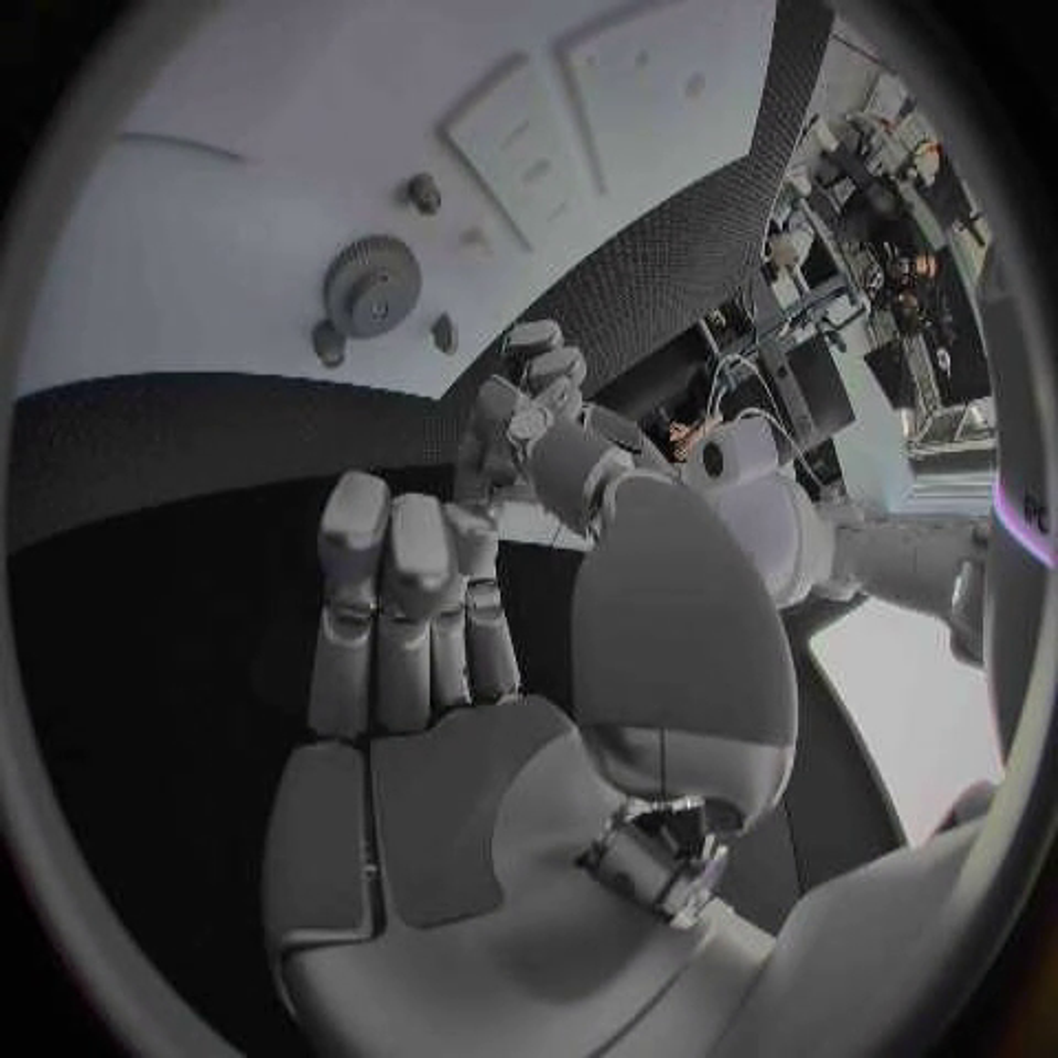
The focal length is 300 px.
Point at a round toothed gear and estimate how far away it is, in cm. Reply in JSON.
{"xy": [375, 281], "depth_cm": 13.4}
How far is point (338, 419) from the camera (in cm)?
24.9
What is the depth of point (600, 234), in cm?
20.1
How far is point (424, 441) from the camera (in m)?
0.410
